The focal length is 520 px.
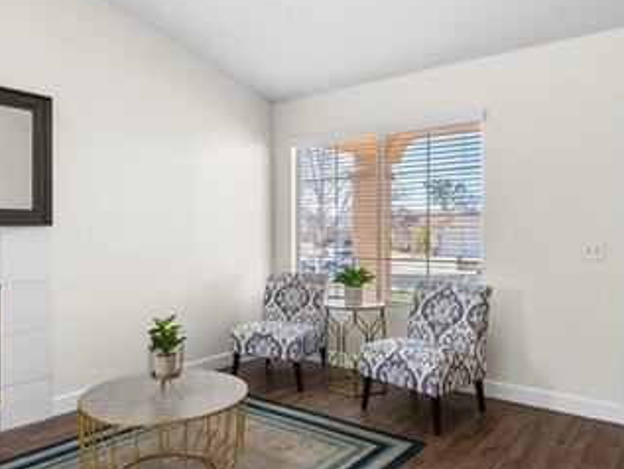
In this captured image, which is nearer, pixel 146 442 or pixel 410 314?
pixel 146 442

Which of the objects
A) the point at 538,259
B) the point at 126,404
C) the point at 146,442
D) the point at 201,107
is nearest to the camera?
the point at 126,404

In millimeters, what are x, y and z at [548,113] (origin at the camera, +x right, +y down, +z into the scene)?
(1584, -813, 3554)

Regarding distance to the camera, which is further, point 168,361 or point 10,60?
point 10,60

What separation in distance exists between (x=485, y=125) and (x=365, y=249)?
1.41 metres

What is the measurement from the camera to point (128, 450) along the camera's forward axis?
2858mm

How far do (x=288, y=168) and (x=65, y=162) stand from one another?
6.92ft

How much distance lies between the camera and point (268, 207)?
5.07m

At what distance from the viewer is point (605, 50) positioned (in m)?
3.35

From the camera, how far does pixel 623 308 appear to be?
130 inches

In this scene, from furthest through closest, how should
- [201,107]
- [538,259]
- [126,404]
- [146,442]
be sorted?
[201,107]
[538,259]
[146,442]
[126,404]

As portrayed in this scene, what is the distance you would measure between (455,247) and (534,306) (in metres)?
0.70

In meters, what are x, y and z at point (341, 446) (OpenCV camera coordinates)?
(0.17, 1.20, 2.95)

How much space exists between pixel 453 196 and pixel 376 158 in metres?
0.77

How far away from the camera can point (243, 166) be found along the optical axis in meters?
4.80

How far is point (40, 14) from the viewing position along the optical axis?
3.35 meters

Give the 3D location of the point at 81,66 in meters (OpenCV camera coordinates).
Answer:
(-1.59, -1.16, 3.55)

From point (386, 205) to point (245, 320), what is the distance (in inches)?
65.4

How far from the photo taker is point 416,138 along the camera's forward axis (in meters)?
4.23

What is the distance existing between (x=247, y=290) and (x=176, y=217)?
3.40ft

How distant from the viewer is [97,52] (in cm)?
364

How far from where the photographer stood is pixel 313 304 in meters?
4.35

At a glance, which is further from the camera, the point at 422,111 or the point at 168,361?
the point at 422,111
